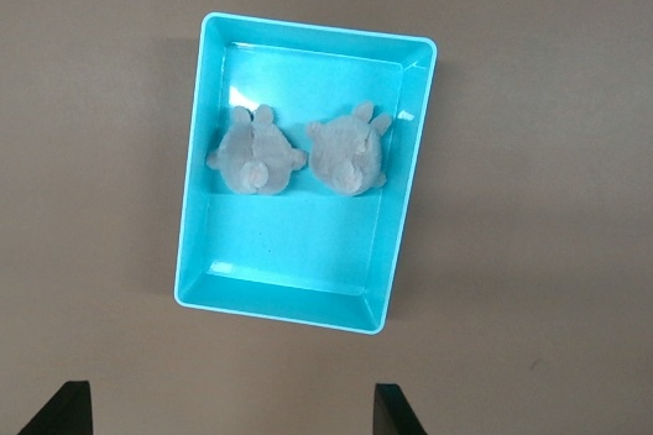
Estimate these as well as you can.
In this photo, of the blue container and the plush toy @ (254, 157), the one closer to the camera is the plush toy.
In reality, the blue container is 24.6 centimetres wide.
